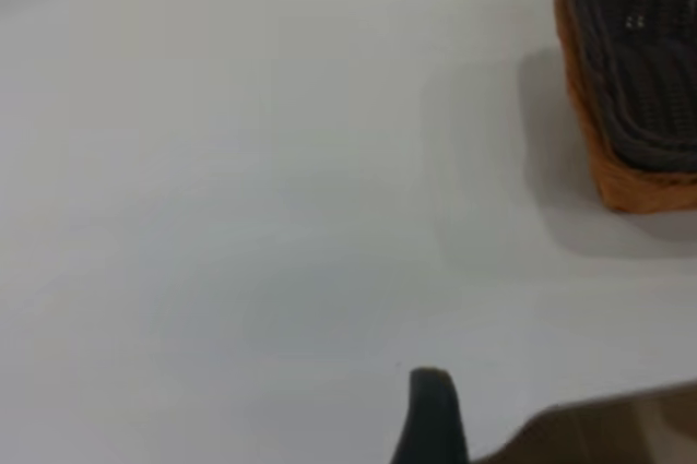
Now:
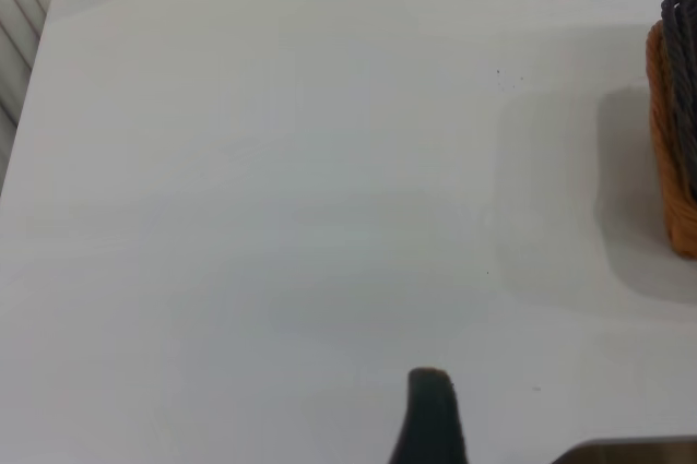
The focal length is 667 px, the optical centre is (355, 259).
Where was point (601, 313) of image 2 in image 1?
[543, 280]
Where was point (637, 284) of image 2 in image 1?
[574, 245]
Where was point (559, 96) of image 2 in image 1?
[476, 67]
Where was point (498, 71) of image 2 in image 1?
[413, 48]
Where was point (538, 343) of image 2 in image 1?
[485, 318]
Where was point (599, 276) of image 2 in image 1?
[536, 243]
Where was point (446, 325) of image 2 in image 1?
[393, 314]
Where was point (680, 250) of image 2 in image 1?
[612, 206]
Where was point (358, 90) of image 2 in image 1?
[274, 85]
